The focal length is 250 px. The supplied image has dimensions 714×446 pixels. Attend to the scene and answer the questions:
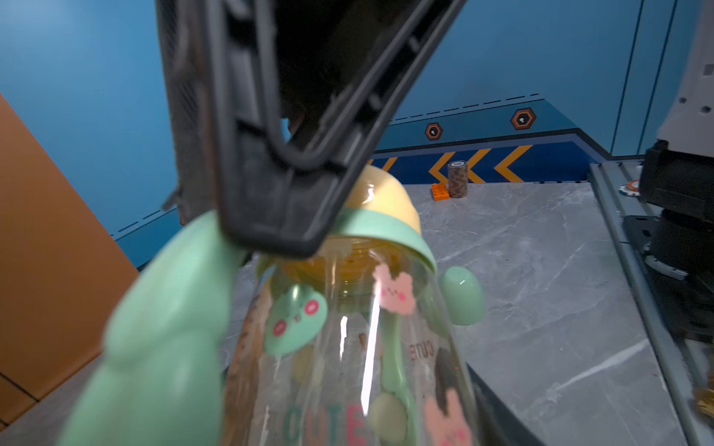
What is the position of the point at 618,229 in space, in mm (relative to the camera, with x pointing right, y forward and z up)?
(392, 362, -15)

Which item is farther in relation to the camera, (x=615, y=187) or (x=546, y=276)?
(x=615, y=187)

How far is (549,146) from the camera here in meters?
0.55

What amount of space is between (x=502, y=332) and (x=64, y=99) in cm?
73.0

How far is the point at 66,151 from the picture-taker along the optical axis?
0.42m

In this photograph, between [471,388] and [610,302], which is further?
[610,302]

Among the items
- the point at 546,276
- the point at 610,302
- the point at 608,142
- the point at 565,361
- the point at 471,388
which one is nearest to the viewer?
the point at 471,388

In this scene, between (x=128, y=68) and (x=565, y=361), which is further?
(x=128, y=68)

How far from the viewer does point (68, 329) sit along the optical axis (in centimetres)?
43.2

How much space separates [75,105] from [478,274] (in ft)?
2.32

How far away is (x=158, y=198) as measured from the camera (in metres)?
0.53

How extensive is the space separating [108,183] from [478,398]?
2.093ft

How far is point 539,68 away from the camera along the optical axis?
0.50 meters

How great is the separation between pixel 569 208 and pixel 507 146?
21.2cm

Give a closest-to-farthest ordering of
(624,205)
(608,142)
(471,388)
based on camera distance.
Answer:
(471,388), (624,205), (608,142)

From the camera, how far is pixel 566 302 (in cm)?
29.6

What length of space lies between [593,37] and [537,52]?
0.08 meters

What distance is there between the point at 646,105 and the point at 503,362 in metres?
0.54

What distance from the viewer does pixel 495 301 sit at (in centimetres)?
32.1

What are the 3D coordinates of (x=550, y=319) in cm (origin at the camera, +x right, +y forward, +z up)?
(23.0, 28.4, -10.8)

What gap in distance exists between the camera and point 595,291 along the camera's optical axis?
0.30 m

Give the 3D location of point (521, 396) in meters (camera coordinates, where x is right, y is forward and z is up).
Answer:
(0.159, 0.231, -0.154)

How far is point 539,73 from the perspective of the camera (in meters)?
0.50
